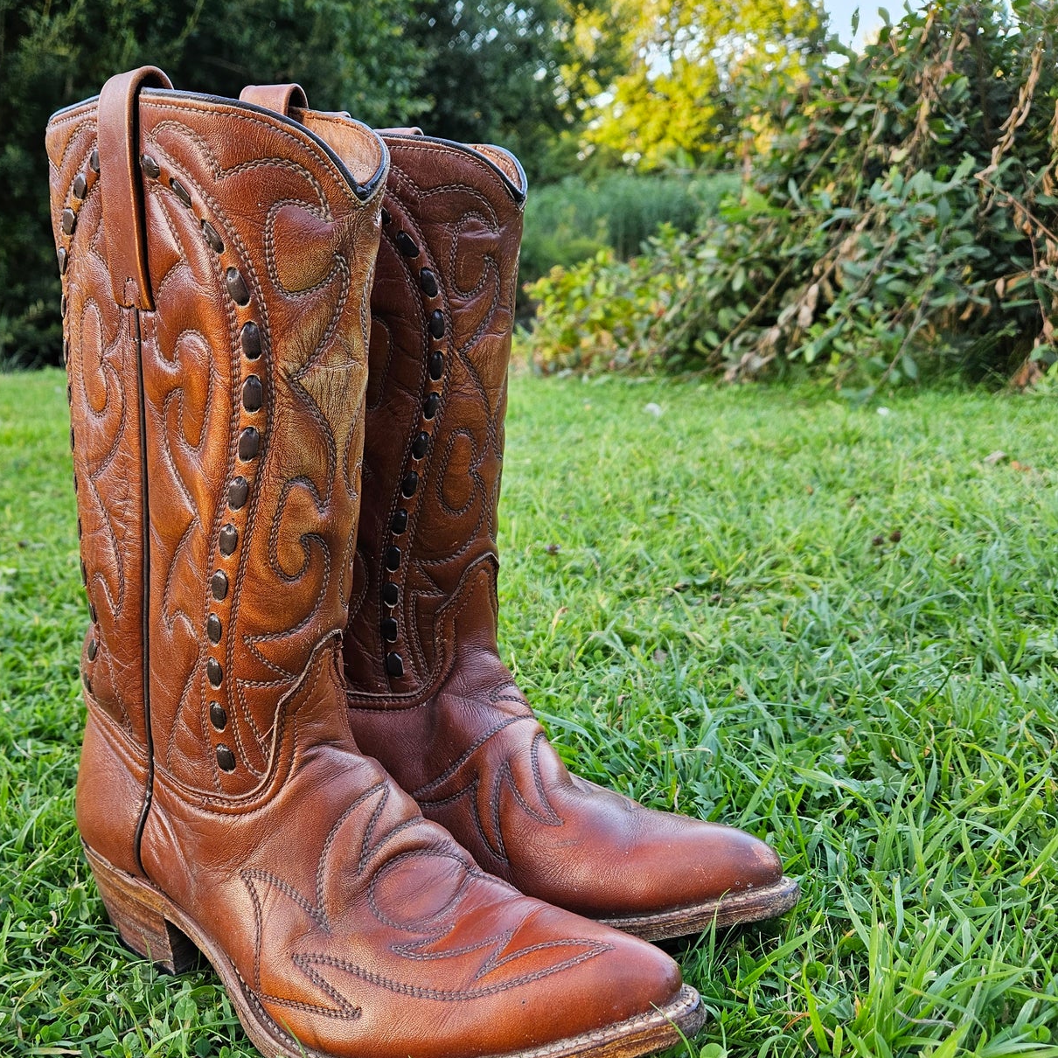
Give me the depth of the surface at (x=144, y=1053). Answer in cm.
Around 54.8 cm.

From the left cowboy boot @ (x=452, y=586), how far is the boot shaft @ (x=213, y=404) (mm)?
Around 167 mm.

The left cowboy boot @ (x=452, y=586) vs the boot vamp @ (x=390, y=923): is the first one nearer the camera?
No.

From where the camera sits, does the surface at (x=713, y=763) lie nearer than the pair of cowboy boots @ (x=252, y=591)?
No.

